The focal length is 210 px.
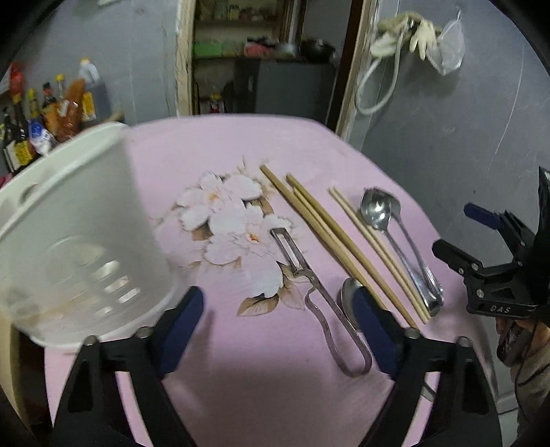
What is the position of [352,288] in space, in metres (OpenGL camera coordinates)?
(0.062, -0.046, -0.159)

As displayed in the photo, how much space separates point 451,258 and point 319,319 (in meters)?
0.127

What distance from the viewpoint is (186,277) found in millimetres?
162

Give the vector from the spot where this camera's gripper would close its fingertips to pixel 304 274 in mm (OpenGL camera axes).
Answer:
(24, -2, -48)

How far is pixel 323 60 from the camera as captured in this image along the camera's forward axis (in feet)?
3.058

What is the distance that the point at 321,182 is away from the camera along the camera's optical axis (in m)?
0.276

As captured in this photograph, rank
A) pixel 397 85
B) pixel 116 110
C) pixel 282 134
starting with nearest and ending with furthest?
pixel 282 134, pixel 116 110, pixel 397 85

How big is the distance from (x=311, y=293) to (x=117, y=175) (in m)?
0.156

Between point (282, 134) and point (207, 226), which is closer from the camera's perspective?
point (207, 226)

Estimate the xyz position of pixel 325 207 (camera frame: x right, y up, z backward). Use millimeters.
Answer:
(58, 28, -240)

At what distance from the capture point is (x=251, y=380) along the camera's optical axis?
0.374 feet

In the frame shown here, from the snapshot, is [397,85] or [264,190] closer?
[264,190]

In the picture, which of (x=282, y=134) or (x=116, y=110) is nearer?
(x=282, y=134)

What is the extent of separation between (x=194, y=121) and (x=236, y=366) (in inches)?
16.89

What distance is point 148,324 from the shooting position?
0.118 meters

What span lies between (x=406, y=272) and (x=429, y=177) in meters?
0.679

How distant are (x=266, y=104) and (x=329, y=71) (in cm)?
46.1

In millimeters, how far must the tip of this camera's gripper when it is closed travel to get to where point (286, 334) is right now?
41

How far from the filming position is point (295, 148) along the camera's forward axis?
337 mm

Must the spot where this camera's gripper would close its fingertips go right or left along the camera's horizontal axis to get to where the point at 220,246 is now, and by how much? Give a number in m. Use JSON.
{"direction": "left", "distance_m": 0.050}

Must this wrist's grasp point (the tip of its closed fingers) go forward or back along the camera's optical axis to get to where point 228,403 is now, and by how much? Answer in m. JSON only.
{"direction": "back", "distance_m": 0.031}

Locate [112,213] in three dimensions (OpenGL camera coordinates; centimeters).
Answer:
(-7.1, 0.8, -7.1)

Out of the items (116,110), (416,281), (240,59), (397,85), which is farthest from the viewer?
(240,59)

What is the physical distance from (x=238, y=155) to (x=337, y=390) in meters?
0.305

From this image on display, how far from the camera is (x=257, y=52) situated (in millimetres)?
1222

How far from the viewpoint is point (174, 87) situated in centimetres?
53.7

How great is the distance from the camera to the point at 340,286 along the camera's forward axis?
0.571 ft
